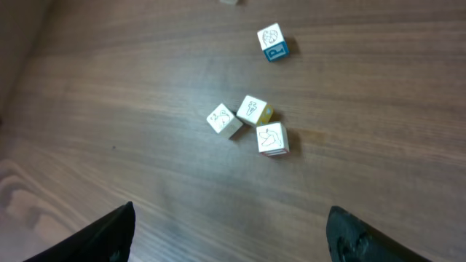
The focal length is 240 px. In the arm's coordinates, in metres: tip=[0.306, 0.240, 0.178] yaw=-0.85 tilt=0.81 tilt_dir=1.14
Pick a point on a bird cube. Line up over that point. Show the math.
Bird cube: at (274, 46)
Going straight down, the gripper lands at: (299, 207)
Offset right in the picture ≈ -0.012 m
Offset up in the picture ≈ 0.194 m
Picture right, in the arm's axes = (cos(yaw), sin(yaw)) = (cos(-0.85), sin(-0.85)) = (0.660, -0.751)
Picture up, in the arm's axes = (-sin(yaw), cos(yaw)) = (0.751, 0.660)
Move = offset right × picture right + offset up × picture up = -0.012 × (0.660, -0.751) + 0.194 × (0.751, 0.660) = (0.138, 0.137) m
Goal = tip + move = (0.306, 0.240) + (0.138, 0.137) = (0.444, 0.377) m
Length of the move = √(0.138² + 0.137²) = 0.194 m
Lined up already (within 0.02 m)? 0.194 ≥ 0.02, so no
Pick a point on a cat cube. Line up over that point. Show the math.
Cat cube: at (272, 137)
Going straight down, the gripper lands at: (299, 207)
Offset right in the picture ≈ -0.019 m
Offset up in the picture ≈ 0.075 m
Picture right, in the arm's axes = (cos(yaw), sin(yaw)) = (cos(-0.85), sin(-0.85)) = (0.660, -0.751)
Picture up, in the arm's axes = (-sin(yaw), cos(yaw)) = (0.751, 0.660)
Move = offset right × picture right + offset up × picture up = -0.019 × (0.660, -0.751) + 0.075 × (0.751, 0.660) = (0.044, 0.064) m
Goal = tip + move = (0.306, 0.240) + (0.044, 0.064) = (0.350, 0.304) m
Length of the move = √(0.044² + 0.064²) = 0.078 m
Lined up already (within 0.02 m)? 0.078 ≥ 0.02, so no
